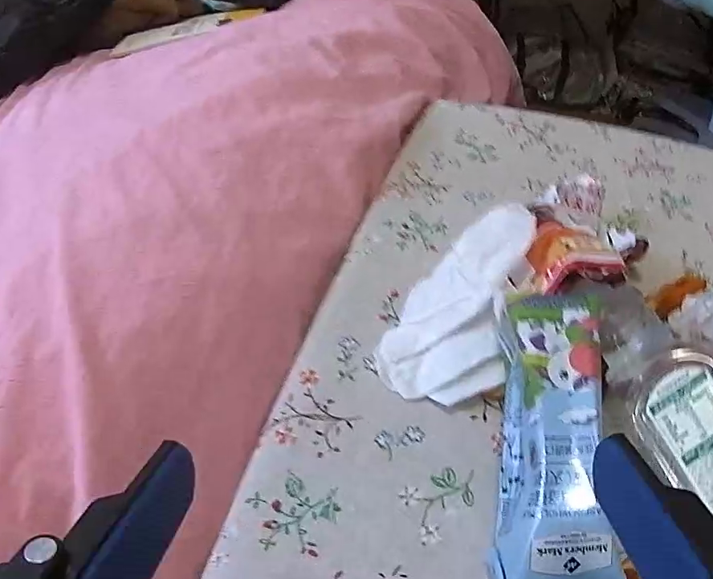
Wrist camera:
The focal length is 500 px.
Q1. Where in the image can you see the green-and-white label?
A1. [707, 443]

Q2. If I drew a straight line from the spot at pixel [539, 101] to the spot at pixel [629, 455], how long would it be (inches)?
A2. 56.0 in

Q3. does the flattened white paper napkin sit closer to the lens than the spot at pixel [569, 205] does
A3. Yes

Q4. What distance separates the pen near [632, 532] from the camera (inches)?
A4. Pen not visible

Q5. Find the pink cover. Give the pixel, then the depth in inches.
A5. [17, 283], 9.9 in

